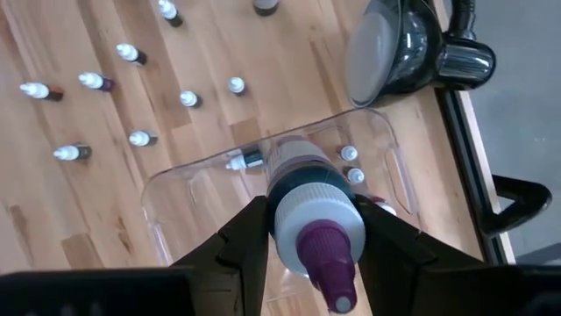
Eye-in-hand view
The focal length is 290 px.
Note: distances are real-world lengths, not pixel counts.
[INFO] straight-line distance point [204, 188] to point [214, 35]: 20 centimeters
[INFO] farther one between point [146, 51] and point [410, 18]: point [146, 51]
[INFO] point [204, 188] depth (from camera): 38 centimeters
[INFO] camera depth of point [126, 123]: 37 centimeters
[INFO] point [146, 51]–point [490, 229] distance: 50 centimeters
